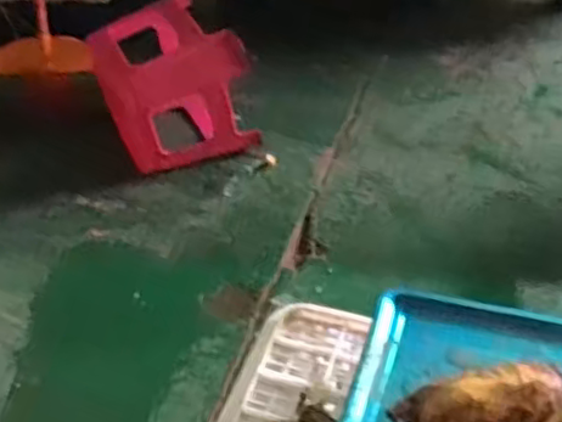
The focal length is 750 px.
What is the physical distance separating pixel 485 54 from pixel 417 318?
1432 mm

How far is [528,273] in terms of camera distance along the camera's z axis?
1346 millimetres

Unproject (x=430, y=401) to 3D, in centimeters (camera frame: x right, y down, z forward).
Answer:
(11.1, 14.3, 56.5)

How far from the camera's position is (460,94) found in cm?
179.2

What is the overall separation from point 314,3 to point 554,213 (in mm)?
914

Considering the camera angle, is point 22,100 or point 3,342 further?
point 22,100

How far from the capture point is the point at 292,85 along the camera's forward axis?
2173mm

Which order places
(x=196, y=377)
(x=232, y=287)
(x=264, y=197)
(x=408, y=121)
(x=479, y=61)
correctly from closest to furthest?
(x=196, y=377) → (x=232, y=287) → (x=264, y=197) → (x=408, y=121) → (x=479, y=61)

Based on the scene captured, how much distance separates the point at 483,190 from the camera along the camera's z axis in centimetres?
153.2

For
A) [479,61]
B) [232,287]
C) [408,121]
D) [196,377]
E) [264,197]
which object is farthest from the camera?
[479,61]

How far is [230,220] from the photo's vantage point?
146.8 centimetres

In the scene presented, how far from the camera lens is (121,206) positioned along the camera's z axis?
5.048 ft

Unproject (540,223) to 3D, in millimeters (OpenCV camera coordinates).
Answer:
(492, 24, 1450)

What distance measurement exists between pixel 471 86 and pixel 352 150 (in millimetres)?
375

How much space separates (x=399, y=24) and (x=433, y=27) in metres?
0.102

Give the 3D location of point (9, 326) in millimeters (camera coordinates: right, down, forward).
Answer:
(-465, 198, 1267)

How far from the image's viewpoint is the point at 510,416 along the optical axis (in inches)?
21.91

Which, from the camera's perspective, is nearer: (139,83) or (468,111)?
(139,83)

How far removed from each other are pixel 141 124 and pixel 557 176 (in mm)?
848

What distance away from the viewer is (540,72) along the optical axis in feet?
6.155

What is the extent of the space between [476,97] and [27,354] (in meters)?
1.154

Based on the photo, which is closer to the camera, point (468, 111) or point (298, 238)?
point (298, 238)

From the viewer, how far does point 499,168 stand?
1.584m
